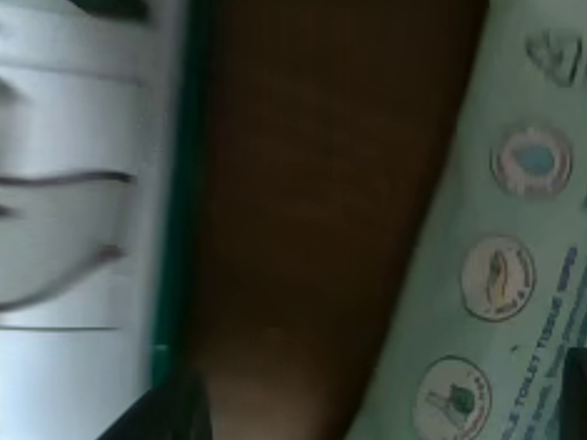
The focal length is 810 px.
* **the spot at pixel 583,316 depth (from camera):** 0.13 meters
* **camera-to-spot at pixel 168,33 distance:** 0.13 meters
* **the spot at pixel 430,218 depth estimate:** 0.14 meters
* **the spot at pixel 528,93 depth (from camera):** 0.13 meters
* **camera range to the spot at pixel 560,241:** 0.13 meters
